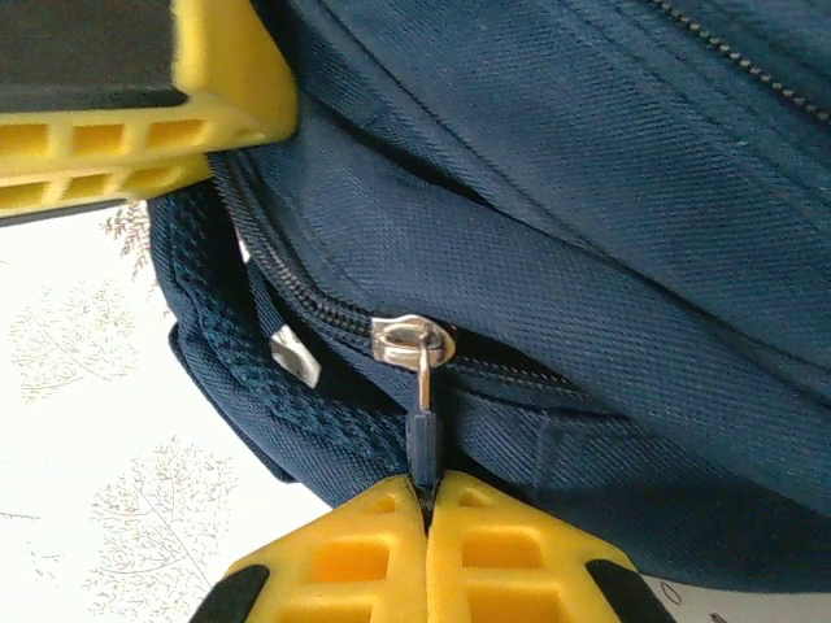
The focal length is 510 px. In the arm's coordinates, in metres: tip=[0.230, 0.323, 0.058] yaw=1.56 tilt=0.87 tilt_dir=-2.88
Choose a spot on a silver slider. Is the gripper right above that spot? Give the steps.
Silver slider: at (413, 343)
Where the gripper would land: (476, 507)
Gap right in the image ≈ 0.003 m
Gap up in the image ≈ 0.027 m
Image right, in the arm's axes = (cos(yaw), sin(yaw)) = (cos(1.56), sin(1.56)) = (0.011, 1.000)
Image up, in the arm's axes = (-sin(yaw), cos(yaw)) = (-1.000, 0.011)
Move = gap right × image right + gap up × image up = 0.003 × (0.011, 1.000) + 0.027 × (-1.000, 0.011) = (-0.027, 0.003) m
New position = tip + move = (0.230, 0.323) + (-0.027, 0.003) = (0.203, 0.326) m
Distance to move = √((-0.027)² + 0.003²) = 0.027 m
Lined up (within 0.02 m)? 0.027 ≥ 0.02, so no
